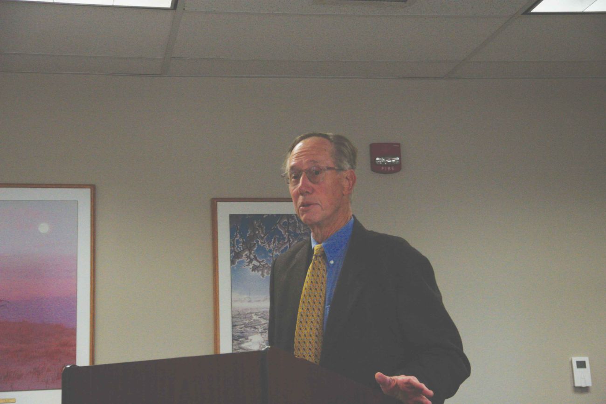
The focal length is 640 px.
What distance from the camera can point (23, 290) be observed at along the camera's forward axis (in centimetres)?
300

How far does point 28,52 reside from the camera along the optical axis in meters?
2.97

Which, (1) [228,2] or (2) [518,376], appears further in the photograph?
(2) [518,376]

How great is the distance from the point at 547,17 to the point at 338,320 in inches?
79.6

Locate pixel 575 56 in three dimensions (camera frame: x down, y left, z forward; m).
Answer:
(-0.76, -1.43, 3.36)

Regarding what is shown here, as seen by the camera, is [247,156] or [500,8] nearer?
[500,8]

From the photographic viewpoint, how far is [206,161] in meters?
3.29

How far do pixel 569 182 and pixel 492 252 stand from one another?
0.62 meters

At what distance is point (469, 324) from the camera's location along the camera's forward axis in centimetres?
338

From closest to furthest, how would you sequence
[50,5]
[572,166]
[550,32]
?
1. [50,5]
2. [550,32]
3. [572,166]

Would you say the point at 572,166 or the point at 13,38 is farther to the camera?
the point at 572,166

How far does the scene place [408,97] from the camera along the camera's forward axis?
11.7 feet

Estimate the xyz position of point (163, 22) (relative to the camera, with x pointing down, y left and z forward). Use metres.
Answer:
(-0.77, 0.60, 2.73)

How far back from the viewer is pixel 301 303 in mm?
1598

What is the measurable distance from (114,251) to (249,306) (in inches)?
28.1

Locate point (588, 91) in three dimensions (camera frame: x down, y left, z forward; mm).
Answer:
(-640, -1658, 3713)

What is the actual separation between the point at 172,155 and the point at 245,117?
434mm

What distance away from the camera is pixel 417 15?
276 cm

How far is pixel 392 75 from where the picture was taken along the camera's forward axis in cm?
352

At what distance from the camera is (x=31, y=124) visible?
317 cm

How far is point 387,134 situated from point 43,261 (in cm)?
187

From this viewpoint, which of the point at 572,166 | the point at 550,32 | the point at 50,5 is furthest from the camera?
the point at 572,166

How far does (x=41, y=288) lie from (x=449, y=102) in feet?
7.65
